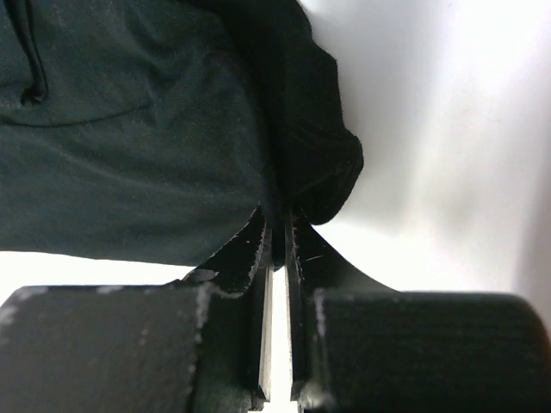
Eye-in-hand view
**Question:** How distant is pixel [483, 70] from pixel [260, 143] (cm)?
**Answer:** About 8.0 cm.

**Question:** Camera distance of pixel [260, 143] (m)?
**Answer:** Close to 0.136 m.

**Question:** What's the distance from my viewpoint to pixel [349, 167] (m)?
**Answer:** I'd say 0.138 m.

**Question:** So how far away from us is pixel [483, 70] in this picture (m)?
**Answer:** 0.105 m or so.

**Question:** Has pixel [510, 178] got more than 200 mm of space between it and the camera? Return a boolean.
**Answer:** false

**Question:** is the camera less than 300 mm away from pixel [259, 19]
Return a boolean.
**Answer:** true

